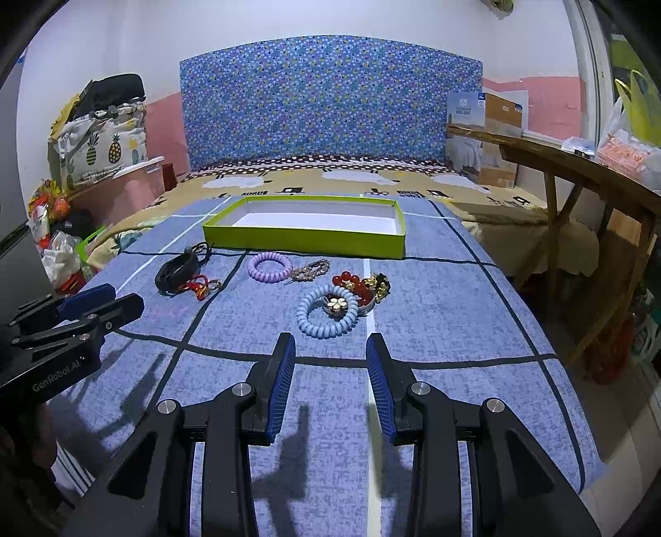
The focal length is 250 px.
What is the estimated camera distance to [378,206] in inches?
16.62

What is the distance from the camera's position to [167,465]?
41 millimetres

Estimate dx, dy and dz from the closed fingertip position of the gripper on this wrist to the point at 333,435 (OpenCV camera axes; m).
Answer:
(0.001, 0.059, 0.003)

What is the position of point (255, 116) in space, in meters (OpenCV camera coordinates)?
(-0.445, -0.975, 1.275)

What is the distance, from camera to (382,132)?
53.10 inches

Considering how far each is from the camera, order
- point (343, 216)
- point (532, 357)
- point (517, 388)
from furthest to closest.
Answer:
point (343, 216), point (532, 357), point (517, 388)

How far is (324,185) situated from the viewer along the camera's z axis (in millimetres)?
920

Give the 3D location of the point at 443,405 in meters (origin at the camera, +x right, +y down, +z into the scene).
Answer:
(0.036, 0.040, 0.066)

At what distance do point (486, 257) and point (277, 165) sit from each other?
1.26m

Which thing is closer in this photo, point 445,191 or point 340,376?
point 340,376

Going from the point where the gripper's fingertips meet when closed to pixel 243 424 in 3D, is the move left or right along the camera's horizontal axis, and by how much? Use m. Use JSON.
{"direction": "left", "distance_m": 0.027}

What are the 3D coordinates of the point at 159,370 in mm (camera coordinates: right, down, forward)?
(-135, 74, 160)

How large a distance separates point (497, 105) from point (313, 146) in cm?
110.3

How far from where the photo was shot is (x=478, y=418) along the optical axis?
62 mm

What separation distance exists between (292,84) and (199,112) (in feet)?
2.03

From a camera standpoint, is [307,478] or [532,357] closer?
[307,478]

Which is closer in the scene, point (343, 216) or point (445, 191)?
point (343, 216)

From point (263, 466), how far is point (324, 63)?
66.25 inches

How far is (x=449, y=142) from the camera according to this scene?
1.29 meters

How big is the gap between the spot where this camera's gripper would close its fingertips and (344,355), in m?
0.06

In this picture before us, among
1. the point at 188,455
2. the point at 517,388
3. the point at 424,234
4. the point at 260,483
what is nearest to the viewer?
the point at 188,455

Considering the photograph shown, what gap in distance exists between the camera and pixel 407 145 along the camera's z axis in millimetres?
1392

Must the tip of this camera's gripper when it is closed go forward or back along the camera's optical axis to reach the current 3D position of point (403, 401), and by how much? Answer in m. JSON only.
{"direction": "back", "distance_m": 0.057}

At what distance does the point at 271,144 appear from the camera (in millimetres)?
1382

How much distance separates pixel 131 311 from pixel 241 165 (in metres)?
1.44

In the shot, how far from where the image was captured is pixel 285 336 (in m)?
0.11
